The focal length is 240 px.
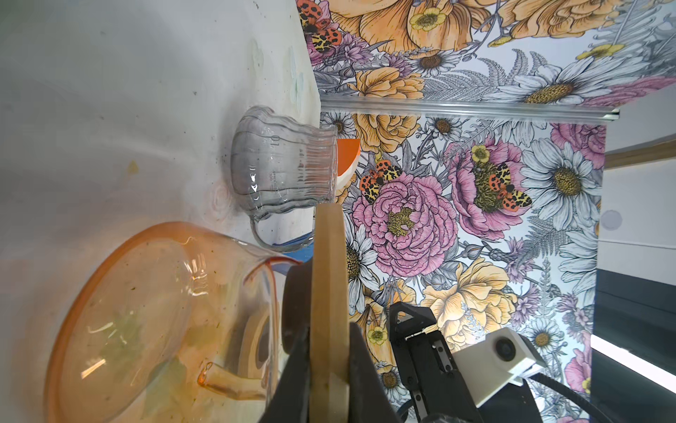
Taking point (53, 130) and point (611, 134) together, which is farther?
point (611, 134)

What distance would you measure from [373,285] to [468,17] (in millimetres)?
721

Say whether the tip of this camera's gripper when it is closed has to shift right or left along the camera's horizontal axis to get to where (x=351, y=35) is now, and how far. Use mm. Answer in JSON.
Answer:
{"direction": "right", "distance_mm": 49}

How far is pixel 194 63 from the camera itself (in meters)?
0.162

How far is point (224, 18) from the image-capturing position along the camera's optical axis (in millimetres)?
193

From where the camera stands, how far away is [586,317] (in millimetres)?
780

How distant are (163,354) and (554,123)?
3.697 feet

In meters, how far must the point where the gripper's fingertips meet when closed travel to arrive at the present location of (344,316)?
0.023

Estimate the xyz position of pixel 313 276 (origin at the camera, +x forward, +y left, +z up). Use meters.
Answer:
(0.085, 0.006, -0.024)

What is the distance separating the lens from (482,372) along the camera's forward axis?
259mm

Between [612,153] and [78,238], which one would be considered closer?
[78,238]

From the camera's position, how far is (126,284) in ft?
0.397

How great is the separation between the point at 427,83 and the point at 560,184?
0.561m

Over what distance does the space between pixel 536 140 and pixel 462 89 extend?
13.01 inches

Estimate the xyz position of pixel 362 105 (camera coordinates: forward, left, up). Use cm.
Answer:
(82.6, -11.5, 31.8)

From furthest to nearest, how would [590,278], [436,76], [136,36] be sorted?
[590,278] → [436,76] → [136,36]

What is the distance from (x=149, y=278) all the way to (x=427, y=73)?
738mm

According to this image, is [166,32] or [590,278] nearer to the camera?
[166,32]

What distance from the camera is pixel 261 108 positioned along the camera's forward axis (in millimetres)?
222

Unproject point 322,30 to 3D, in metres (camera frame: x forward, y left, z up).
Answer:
(0.525, 0.015, 0.357)

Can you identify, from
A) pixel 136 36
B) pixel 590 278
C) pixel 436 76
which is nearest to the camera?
pixel 136 36

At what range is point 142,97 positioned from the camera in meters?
0.124

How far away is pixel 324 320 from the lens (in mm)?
77

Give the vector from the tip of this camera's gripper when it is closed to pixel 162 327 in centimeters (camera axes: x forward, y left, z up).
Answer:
(5.3, 10.2, -2.1)

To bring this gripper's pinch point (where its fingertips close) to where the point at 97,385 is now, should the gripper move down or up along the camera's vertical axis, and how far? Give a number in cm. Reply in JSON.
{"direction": "down", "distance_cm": 2.7}

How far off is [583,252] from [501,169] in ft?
1.193

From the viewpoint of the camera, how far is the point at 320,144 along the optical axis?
0.214 m
